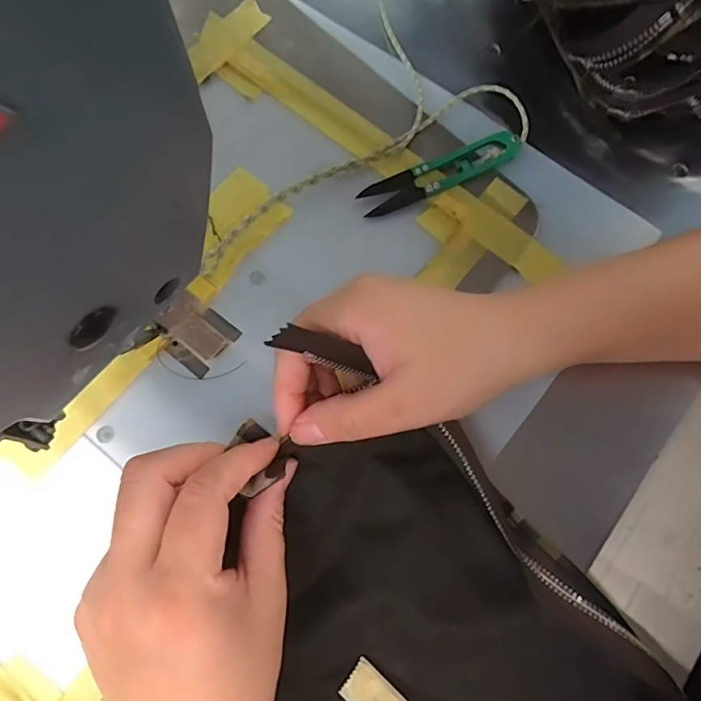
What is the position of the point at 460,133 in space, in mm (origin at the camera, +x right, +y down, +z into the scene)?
(71, -140, 320)

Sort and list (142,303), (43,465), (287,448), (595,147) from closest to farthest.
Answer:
1. (142,303)
2. (287,448)
3. (43,465)
4. (595,147)

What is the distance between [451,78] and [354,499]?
318 mm

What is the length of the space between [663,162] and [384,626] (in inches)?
14.22

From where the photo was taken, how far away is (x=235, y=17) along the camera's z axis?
33.7 cm

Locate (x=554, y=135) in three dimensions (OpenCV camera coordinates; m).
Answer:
(0.146, -0.154, 0.352)

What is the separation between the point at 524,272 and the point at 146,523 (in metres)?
0.238

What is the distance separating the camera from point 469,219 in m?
0.301

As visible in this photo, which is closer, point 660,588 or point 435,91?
point 660,588

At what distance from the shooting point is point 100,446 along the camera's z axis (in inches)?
10.10

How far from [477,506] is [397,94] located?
25.9cm

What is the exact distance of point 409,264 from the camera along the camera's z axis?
0.291m

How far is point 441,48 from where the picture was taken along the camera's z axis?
1.201 feet

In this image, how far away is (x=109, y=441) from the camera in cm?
25.8

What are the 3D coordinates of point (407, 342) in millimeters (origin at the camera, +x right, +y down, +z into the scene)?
(23, -3, 195)

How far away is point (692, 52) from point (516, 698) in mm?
346

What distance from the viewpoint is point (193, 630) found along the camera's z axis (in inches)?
6.26

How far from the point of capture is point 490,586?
238 mm

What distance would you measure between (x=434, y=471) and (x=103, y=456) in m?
0.171

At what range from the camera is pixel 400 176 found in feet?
0.999

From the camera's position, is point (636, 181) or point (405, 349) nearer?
point (405, 349)

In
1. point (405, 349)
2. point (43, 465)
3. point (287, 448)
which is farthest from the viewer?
point (43, 465)

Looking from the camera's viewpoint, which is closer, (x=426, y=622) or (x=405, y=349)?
(x=405, y=349)
